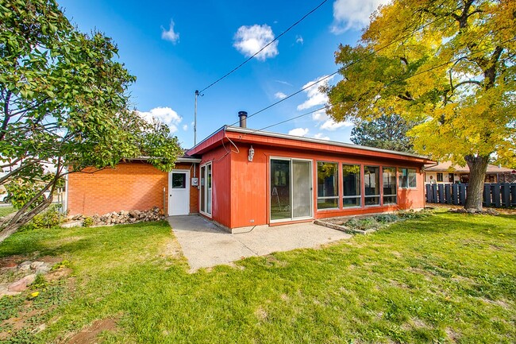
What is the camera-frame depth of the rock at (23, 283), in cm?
287.7
